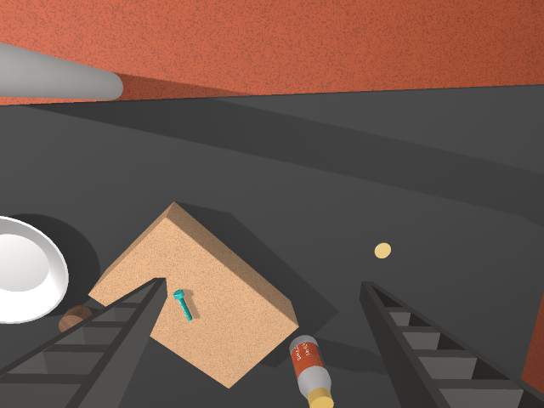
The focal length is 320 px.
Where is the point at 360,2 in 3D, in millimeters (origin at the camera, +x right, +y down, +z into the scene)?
(307, -697, 1098)

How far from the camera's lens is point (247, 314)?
392 mm

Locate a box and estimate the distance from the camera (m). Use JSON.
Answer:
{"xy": [212, 297], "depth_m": 0.378}

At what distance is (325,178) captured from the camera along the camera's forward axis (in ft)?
1.358

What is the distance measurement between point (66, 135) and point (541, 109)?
598mm

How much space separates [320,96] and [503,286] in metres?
0.427

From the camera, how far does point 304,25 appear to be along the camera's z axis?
3.599 ft

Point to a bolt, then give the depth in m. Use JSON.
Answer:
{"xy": [179, 297], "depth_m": 0.359}

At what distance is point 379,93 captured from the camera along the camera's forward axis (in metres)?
0.390

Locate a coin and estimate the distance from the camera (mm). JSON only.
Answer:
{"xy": [382, 250], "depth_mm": 456}

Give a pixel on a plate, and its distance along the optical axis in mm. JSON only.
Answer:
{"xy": [29, 273], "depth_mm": 394}

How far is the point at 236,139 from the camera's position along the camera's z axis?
384 millimetres

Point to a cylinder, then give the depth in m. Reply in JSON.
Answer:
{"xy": [74, 317], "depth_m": 0.402}

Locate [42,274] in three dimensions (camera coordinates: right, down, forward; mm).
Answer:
(-287, 89, 397)

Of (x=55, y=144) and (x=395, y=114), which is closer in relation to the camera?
(x=55, y=144)

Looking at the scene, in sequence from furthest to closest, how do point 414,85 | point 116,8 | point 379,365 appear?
1. point 414,85
2. point 116,8
3. point 379,365

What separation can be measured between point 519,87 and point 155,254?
19.64 inches

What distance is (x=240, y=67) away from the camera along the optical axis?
110.9cm

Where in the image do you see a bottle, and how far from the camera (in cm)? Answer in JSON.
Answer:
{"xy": [311, 371], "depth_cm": 42.0}

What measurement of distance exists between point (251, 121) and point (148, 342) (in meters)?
0.340

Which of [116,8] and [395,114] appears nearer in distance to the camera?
[395,114]

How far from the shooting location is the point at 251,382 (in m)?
0.498

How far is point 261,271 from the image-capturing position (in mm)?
442
